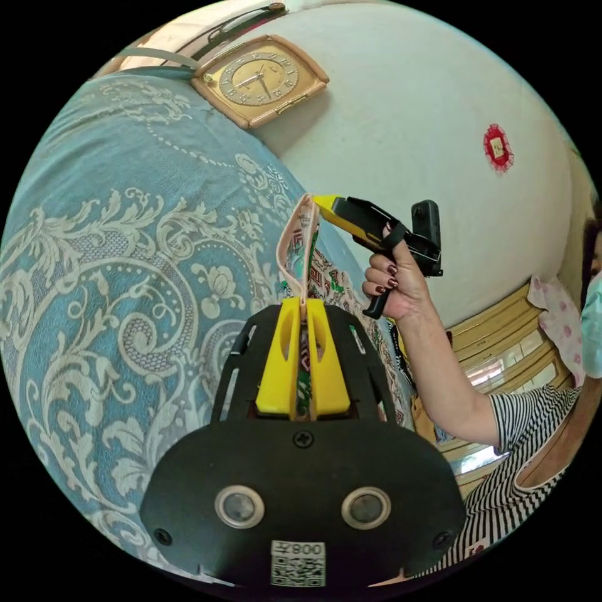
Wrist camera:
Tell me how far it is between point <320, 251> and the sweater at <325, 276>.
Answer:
roughly 105 millimeters
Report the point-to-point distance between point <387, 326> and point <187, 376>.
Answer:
roughly 1168 millimeters
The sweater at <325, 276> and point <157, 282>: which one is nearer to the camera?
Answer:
point <157, 282>
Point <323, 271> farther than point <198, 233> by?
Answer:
roughly 261 millimeters
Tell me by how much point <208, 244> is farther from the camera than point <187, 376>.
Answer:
roughly 68 millimeters
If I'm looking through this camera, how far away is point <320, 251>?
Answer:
roughly 497 millimeters
